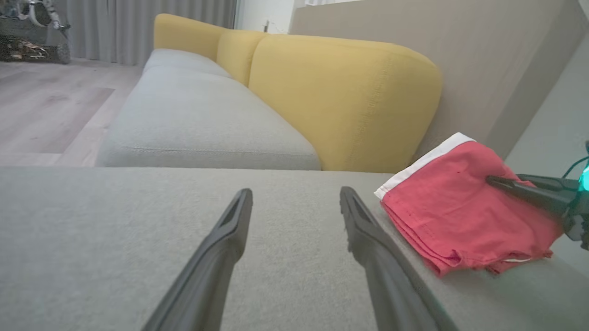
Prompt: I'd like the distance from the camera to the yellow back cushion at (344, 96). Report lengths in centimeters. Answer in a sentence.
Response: Along the camera's viewing axis, the yellow back cushion at (344, 96) is 66.7 cm out.

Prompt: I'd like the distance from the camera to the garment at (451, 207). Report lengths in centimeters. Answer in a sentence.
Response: Along the camera's viewing axis, the garment at (451, 207) is 28.5 cm out.

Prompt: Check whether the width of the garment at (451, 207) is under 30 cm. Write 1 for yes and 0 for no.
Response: 1

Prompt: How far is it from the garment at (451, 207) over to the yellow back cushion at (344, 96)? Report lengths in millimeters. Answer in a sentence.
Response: Taking depth into account, the garment at (451, 207) and the yellow back cushion at (344, 96) are 475 mm apart.

